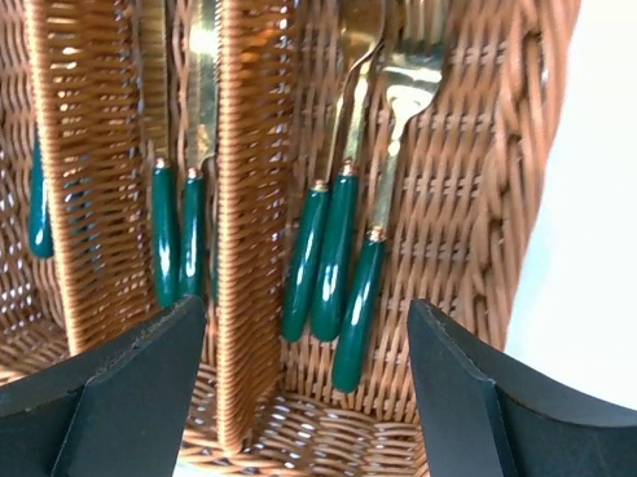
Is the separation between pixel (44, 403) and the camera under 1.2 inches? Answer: Nope
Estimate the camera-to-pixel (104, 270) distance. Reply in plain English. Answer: Roughly 10.1 inches from the viewpoint.
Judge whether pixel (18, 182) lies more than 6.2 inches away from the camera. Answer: Yep
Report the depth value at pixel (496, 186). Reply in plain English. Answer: 6.0 inches.
